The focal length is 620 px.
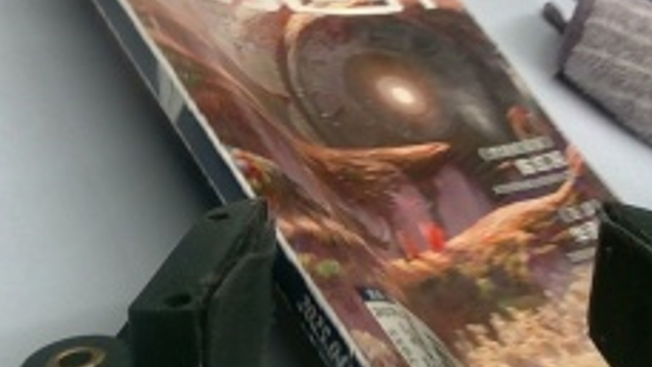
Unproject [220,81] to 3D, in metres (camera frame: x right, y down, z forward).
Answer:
(-0.030, -0.029, 0.182)

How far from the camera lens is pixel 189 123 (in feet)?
0.459

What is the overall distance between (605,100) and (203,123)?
245 mm

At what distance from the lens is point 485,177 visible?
21.3 cm

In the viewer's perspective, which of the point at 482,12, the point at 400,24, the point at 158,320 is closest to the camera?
the point at 158,320

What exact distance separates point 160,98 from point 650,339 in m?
0.115

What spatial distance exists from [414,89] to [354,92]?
25 millimetres

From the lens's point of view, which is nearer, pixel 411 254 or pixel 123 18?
pixel 123 18

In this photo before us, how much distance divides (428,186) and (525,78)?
0.447 ft

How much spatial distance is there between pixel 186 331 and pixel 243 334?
0.016 meters

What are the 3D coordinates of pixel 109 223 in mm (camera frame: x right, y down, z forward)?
(-53, 10, 156)

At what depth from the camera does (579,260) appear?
19.9cm

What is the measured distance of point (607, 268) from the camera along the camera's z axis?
0.096 meters

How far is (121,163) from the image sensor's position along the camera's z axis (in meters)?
0.171

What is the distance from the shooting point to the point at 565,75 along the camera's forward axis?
1.038 feet

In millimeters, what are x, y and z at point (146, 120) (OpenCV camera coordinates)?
(-52, -18, 187)

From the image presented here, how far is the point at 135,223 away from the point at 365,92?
0.098 m

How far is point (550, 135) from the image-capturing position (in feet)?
0.793

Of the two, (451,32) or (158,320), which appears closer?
(158,320)

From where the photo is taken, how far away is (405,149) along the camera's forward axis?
20.9 centimetres

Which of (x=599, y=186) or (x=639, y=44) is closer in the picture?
(x=599, y=186)

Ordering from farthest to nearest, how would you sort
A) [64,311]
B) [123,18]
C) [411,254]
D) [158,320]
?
[411,254] > [123,18] > [64,311] > [158,320]

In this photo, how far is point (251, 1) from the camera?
0.761ft
